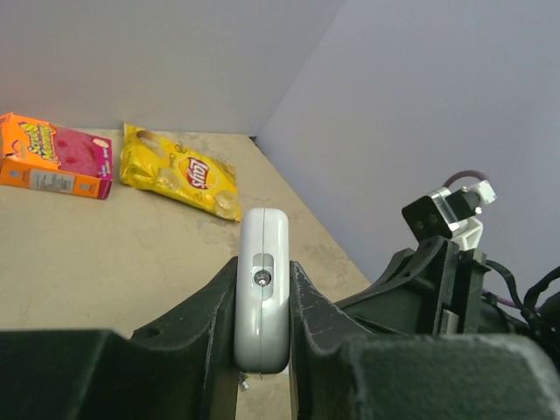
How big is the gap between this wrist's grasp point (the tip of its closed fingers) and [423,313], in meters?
0.130

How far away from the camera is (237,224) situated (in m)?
0.664

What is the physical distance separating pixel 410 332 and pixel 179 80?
629 mm

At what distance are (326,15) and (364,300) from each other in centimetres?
76.1

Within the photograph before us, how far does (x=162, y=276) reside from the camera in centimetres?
49.0

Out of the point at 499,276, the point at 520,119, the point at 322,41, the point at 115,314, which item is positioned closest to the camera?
the point at 115,314

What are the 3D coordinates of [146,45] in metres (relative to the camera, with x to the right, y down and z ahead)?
(-0.234, -0.280, 0.567)

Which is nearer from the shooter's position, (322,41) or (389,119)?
(389,119)

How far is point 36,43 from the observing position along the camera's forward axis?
1.525ft

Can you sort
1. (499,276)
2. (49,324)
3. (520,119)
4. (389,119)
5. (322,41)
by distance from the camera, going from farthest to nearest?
(322,41), (389,119), (499,276), (520,119), (49,324)

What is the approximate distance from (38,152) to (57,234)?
0.115 metres

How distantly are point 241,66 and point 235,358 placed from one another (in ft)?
2.432

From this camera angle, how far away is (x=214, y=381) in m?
0.081

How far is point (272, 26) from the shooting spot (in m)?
0.709

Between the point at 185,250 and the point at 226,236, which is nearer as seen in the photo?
the point at 185,250

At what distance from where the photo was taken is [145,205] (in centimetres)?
56.4

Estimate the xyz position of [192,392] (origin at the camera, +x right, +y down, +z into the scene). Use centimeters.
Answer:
(-1.7, 3.3, 6.1)

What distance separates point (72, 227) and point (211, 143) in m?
0.406

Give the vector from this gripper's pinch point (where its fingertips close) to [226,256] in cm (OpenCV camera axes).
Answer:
(-9.4, 5.2, 44.1)

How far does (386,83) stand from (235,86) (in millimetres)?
337

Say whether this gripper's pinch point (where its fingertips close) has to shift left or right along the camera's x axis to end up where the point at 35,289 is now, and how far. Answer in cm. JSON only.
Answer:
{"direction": "left", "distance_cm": 27.8}

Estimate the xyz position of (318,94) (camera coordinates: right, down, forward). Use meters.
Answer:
(0.084, -0.296, 0.854)

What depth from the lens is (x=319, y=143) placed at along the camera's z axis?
34.25 inches

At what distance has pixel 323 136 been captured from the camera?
0.862 metres

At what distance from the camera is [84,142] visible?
526mm

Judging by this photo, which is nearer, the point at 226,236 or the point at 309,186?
the point at 226,236

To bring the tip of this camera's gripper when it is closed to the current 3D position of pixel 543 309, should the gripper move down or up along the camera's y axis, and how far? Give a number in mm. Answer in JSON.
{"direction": "down", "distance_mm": 43}
